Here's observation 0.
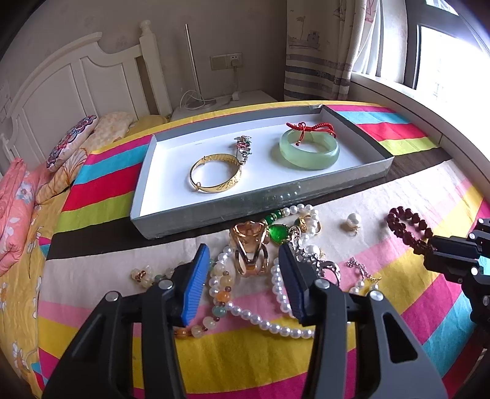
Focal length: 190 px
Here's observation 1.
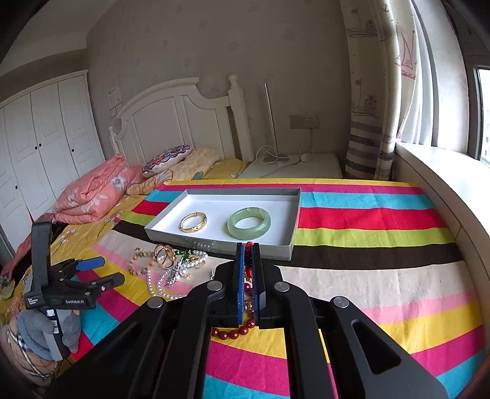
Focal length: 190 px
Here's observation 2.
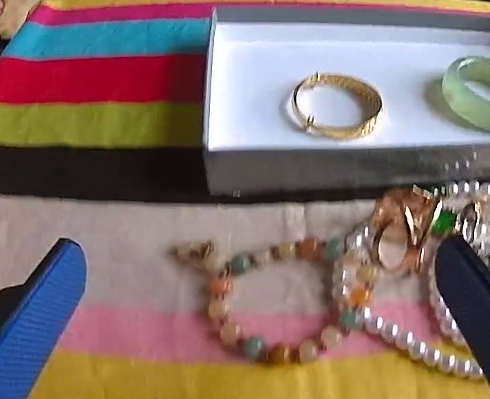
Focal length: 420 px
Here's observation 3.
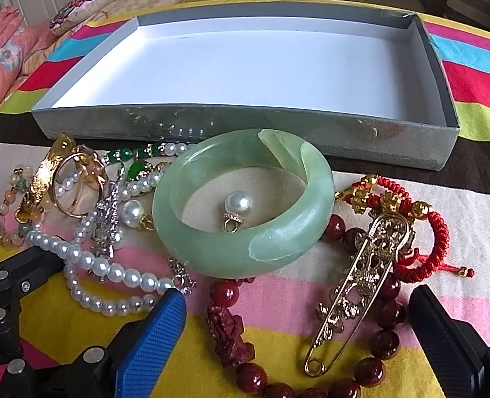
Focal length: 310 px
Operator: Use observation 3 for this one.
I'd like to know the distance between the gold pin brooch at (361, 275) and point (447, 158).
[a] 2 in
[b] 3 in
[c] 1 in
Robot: b
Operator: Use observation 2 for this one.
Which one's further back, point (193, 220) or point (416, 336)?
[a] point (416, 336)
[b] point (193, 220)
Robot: b
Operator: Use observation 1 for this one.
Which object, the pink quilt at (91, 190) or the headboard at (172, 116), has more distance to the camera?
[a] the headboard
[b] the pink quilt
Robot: a
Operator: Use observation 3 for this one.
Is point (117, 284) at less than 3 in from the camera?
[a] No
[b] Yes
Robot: a
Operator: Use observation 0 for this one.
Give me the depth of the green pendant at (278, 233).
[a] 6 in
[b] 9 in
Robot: a
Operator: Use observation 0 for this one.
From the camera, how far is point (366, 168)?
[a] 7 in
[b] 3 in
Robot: a
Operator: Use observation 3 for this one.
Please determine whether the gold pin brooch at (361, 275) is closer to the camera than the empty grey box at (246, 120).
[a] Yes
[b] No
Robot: a
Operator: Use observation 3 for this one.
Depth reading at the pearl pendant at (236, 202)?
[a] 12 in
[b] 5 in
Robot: b
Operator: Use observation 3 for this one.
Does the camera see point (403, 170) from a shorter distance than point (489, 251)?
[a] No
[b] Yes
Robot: a
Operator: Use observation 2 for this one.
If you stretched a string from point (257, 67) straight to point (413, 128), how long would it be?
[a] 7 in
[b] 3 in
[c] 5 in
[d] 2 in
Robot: c
